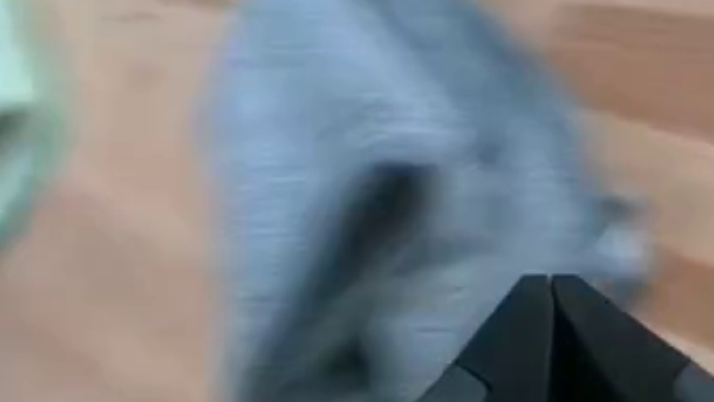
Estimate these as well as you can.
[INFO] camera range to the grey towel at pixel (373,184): 189 mm
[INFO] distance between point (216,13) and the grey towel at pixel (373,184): 134 mm
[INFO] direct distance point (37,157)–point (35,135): 10 mm
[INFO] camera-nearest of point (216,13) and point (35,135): point (216,13)
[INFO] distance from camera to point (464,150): 177 mm
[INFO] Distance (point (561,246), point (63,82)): 280 mm
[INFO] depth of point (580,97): 174 mm
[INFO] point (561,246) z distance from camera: 165 mm
